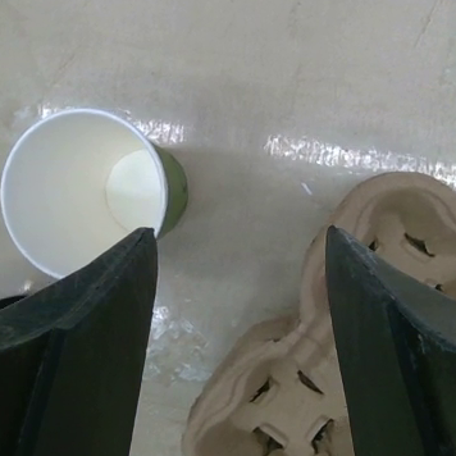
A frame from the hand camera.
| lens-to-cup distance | 33.7 centimeters |
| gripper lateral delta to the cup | left by 10.6 centimeters |
